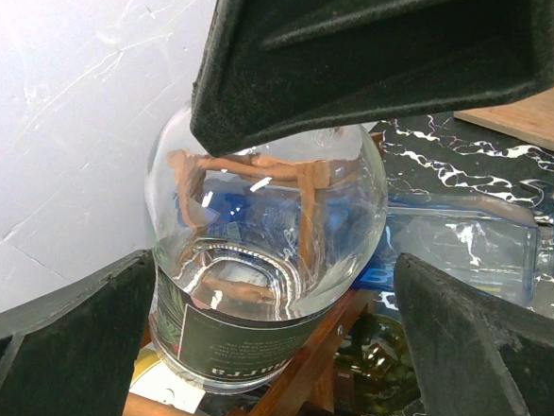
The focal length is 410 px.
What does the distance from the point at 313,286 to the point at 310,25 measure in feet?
0.256

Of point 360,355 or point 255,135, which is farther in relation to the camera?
point 360,355

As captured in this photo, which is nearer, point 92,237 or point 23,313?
point 23,313

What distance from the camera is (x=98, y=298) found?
0.335 feet

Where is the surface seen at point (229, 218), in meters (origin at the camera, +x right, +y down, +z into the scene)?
(-0.014, 0.003, 0.124)

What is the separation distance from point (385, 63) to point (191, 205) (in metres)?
0.070

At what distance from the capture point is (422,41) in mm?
82

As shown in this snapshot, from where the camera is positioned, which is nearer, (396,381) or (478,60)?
(478,60)

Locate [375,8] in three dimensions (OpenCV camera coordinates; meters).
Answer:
(0.018, -0.036, 0.074)

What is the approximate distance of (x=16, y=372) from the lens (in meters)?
0.071

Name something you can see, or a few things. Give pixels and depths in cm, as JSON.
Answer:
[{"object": "wine bottle", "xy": [265, 236], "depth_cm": 12.4}]

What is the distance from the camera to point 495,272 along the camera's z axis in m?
0.242

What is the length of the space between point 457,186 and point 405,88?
0.409m

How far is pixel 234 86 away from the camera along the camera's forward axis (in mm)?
93

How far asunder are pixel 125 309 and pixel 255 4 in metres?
0.090

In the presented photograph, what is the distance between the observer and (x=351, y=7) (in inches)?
3.00

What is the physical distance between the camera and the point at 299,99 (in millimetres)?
95

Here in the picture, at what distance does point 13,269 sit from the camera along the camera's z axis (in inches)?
13.34
